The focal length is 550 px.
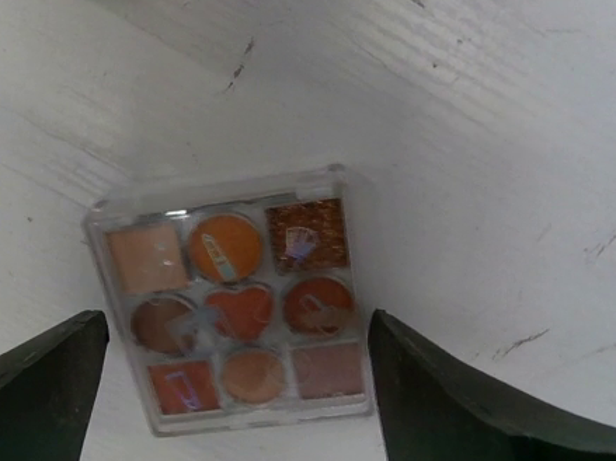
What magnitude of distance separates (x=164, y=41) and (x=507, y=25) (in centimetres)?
7.6

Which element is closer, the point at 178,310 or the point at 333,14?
the point at 333,14

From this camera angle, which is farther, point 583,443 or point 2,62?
point 2,62

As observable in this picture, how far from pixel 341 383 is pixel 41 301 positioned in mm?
89

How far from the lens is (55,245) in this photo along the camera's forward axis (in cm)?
14.3

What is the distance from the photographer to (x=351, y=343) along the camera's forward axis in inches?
5.96

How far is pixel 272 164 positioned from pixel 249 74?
22 mm

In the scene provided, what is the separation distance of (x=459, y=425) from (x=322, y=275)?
0.210 feet

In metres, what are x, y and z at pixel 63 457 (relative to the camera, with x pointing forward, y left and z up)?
(0.111, 0.053, -0.049)

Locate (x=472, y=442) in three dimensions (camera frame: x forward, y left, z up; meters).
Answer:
(0.079, -0.024, -0.030)

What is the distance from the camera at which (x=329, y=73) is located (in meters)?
0.128

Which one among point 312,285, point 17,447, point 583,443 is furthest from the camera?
point 312,285

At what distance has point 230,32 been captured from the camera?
124 mm

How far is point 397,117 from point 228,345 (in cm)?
7.5

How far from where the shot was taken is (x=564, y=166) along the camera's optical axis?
0.138 m

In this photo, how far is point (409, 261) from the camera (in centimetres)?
14.7

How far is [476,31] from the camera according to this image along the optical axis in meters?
0.126

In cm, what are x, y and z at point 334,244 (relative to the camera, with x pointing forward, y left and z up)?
(13.9, -0.6, -0.4)

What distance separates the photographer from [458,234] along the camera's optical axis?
5.70 inches

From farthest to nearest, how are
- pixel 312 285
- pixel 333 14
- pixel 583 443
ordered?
1. pixel 312 285
2. pixel 333 14
3. pixel 583 443

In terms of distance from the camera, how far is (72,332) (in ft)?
0.388

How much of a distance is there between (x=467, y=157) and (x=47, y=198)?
0.106 m

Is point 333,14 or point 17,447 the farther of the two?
point 333,14
